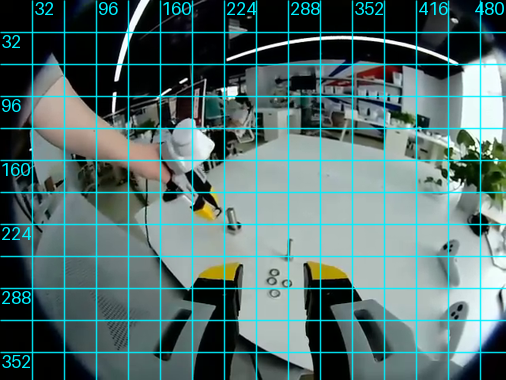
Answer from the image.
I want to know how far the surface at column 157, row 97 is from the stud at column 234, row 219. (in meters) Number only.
6.35
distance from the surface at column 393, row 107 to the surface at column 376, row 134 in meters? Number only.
1.11
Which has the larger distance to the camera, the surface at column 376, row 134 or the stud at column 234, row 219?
surface at column 376, row 134
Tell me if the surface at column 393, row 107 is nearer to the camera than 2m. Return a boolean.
false
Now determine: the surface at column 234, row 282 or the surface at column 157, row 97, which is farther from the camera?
surface at column 157, row 97
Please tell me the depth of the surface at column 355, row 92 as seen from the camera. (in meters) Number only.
4.00
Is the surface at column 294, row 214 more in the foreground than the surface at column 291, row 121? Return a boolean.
true
